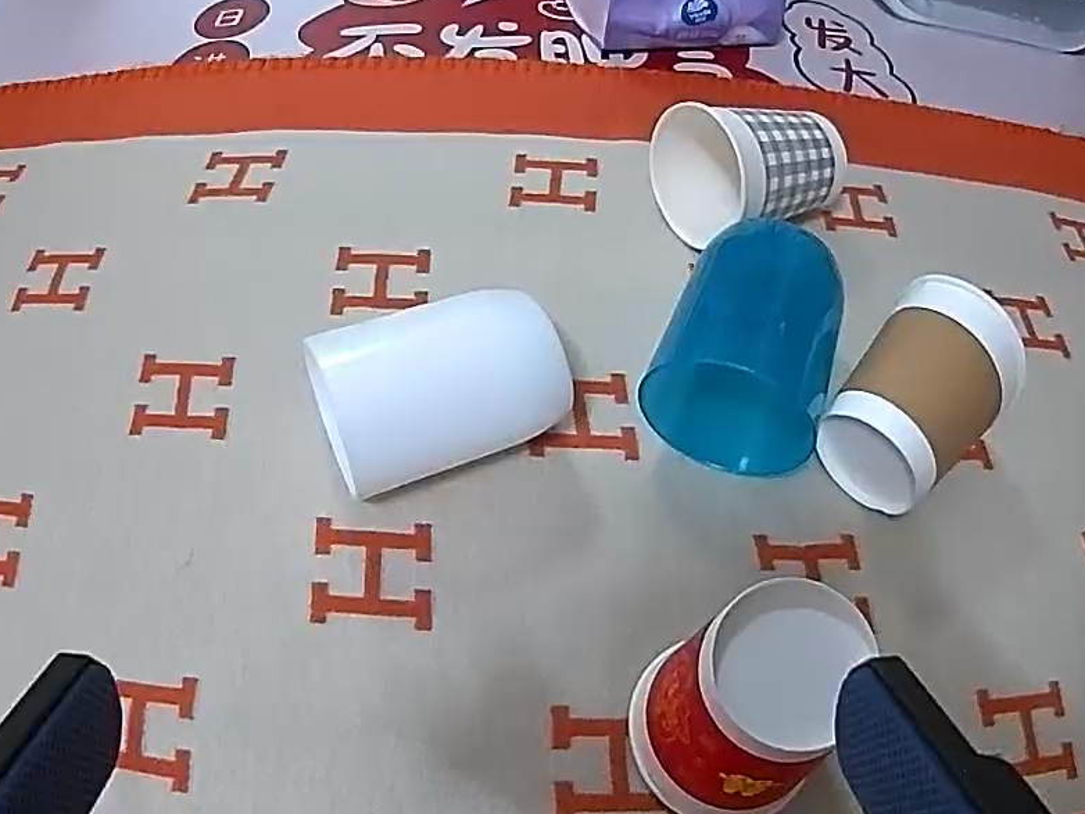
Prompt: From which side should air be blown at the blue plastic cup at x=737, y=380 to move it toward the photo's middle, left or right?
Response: Right

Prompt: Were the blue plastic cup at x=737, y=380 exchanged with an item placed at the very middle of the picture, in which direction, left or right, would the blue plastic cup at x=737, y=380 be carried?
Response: Left

